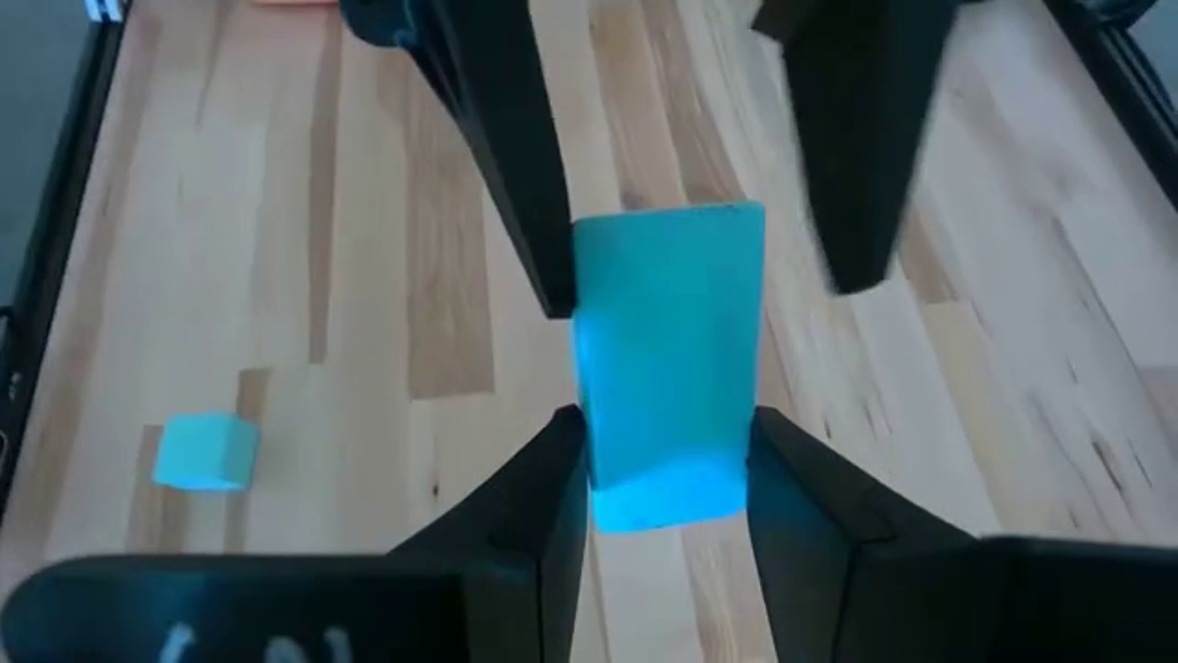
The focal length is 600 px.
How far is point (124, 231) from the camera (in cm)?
34.6
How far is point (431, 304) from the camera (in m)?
0.344
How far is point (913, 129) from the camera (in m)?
0.093
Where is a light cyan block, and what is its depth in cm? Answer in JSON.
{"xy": [669, 264], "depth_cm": 8.9}
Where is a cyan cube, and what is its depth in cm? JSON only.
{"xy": [210, 441], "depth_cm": 27.5}
